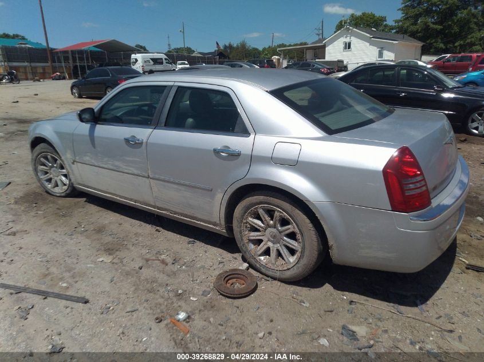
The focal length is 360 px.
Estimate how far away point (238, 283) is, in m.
3.072
